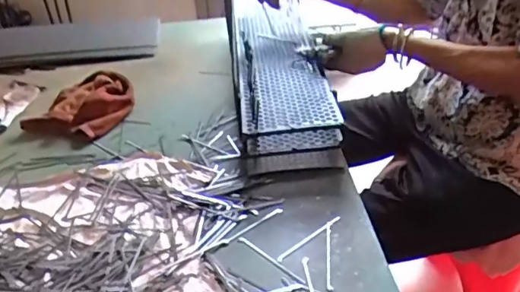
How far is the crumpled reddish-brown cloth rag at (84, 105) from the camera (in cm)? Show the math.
Edge pixels: (24, 130), (125, 76)
Actual size ≈ 21.0 cm
Size in pixels = √((125 - 24)² + (130 - 76)²) = 115 px
Focal length ≈ 500 px
Depth = focal length × actual size / size in pixels = 500 × 21.0 / 115 = 91.3 cm
